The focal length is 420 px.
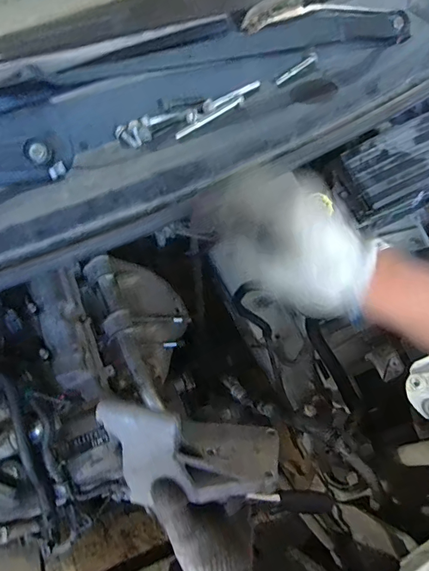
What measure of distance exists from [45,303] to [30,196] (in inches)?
9.65

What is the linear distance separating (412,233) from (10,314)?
60.3 centimetres

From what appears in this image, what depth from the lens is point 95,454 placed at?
528 mm

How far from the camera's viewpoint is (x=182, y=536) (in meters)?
0.385

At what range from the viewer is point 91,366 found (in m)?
0.608

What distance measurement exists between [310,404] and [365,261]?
53.4 centimetres

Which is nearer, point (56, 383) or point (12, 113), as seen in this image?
point (12, 113)

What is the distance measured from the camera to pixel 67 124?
44.5 centimetres

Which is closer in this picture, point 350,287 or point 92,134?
point 350,287

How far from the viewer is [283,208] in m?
0.312

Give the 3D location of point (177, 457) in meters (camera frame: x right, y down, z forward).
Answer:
(-0.032, 0.148, 0.366)

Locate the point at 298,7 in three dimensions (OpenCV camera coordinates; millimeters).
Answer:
(96, -320, 487)

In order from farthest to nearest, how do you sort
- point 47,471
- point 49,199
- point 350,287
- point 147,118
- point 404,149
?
1. point 404,149
2. point 47,471
3. point 147,118
4. point 49,199
5. point 350,287

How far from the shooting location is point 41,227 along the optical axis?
408 millimetres

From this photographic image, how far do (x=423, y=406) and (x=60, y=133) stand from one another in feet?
1.764

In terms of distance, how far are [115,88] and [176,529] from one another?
1.452ft

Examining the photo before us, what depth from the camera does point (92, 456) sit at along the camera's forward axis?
1.722 feet

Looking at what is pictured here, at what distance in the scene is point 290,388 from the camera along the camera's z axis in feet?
2.940

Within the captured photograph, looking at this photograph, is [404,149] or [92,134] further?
[404,149]

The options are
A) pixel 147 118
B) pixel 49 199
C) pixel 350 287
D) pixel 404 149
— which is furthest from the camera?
pixel 404 149

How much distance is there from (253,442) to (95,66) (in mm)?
428

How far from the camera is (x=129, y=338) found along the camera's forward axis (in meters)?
0.636

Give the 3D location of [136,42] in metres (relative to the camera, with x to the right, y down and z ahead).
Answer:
(-0.081, -0.254, 0.441)
